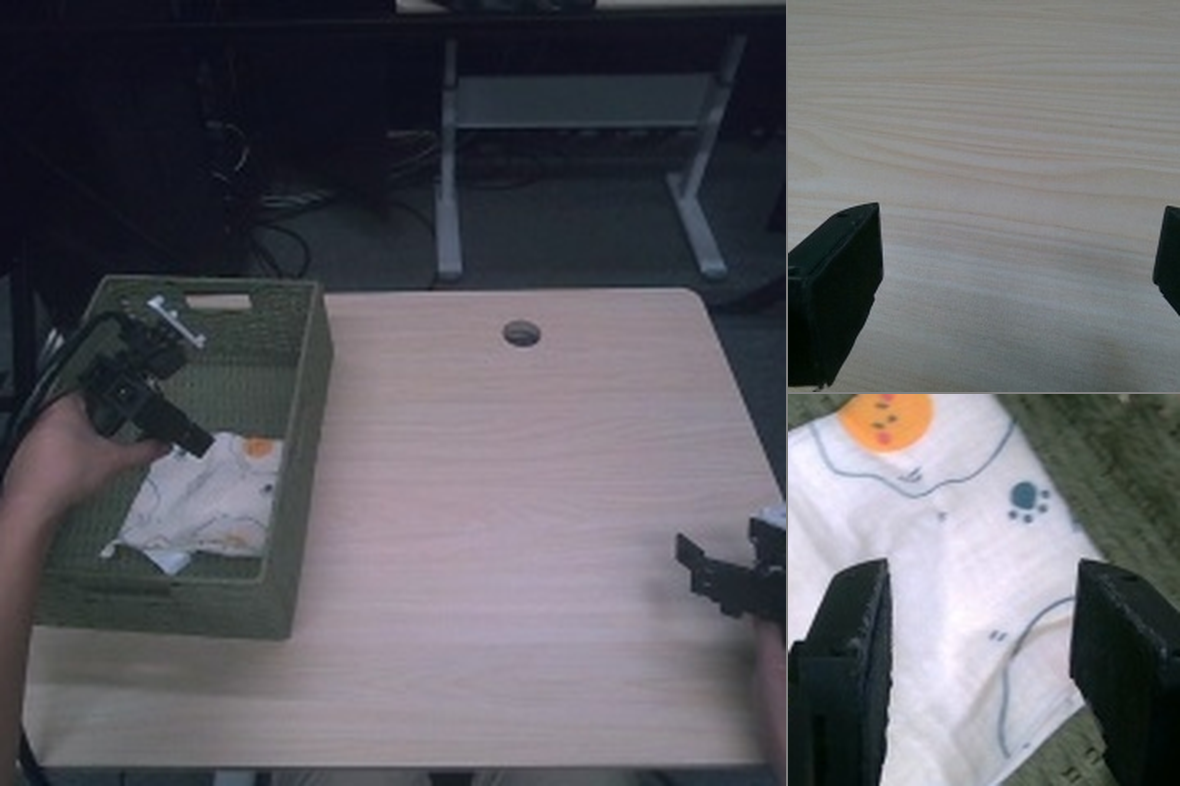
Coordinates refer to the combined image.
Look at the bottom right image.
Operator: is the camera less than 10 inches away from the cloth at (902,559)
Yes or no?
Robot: yes
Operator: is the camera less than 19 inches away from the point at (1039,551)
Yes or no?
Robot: yes
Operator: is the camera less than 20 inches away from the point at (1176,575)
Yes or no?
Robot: yes
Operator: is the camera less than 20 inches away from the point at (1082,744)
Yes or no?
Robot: yes
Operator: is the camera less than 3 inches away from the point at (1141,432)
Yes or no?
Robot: no
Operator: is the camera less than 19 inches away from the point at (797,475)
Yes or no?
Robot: yes
